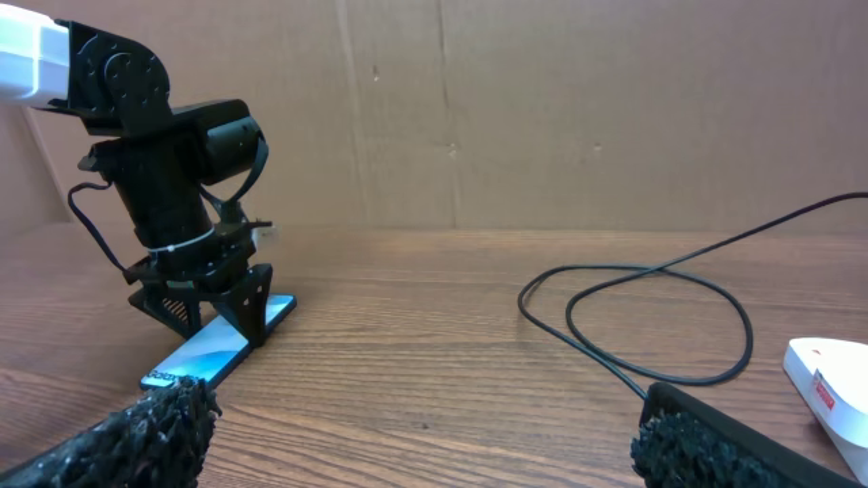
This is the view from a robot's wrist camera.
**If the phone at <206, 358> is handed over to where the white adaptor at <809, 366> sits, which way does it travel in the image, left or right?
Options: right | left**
right

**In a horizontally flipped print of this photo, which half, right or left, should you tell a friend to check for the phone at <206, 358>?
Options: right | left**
right

